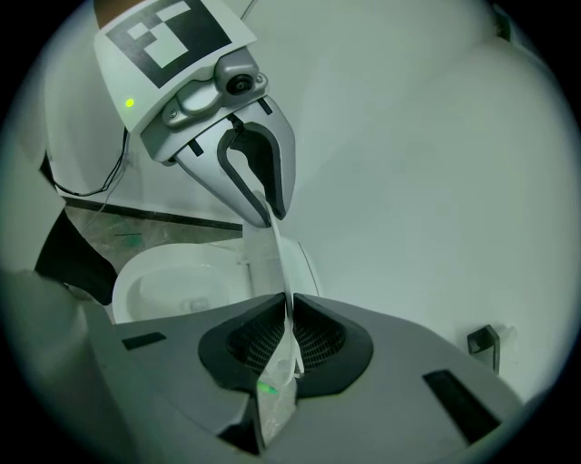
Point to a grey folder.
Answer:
There isn't a grey folder in this view.
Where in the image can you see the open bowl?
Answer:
[172, 281]
